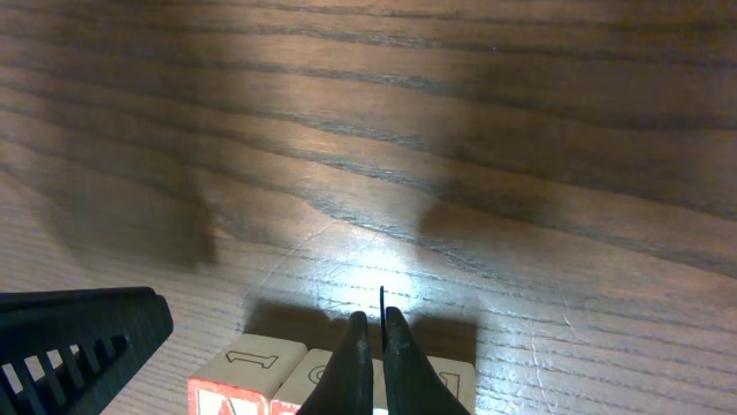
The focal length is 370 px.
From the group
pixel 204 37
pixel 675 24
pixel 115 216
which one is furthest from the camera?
pixel 115 216

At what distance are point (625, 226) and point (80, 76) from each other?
0.20 meters

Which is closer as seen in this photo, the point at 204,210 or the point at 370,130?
the point at 370,130

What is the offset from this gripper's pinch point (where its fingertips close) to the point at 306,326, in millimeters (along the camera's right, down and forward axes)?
(-21, 10, 45)

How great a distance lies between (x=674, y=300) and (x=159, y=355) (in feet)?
0.63

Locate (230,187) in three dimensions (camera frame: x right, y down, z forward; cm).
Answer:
(-5.0, -0.7, 13.9)

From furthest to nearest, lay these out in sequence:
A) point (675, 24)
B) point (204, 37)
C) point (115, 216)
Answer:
1. point (115, 216)
2. point (204, 37)
3. point (675, 24)

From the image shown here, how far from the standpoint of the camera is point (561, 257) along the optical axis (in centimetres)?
11.1

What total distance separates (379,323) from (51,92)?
16.6 cm

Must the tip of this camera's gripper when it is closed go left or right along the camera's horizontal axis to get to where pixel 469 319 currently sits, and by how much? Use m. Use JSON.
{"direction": "right", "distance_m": 0.034}

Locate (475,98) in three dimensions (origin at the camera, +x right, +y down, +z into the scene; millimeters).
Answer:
(33, -32, 111)

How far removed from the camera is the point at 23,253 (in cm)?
17.7

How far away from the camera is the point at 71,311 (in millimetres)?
104

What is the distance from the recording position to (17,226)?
176mm

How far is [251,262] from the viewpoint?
0.14 metres

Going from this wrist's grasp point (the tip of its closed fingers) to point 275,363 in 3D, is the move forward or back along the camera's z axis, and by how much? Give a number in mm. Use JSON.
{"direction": "forward", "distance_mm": 31}

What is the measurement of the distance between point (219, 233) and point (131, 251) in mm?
46

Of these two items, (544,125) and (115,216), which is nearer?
(544,125)

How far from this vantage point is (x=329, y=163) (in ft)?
0.42

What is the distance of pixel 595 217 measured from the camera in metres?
0.11

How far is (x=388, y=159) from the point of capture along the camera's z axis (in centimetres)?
12.1

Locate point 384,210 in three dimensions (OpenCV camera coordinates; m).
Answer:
(0.006, 0.001, 0.124)

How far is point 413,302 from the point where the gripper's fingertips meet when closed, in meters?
0.04

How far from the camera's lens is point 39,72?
0.16m

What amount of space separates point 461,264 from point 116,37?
0.506 feet
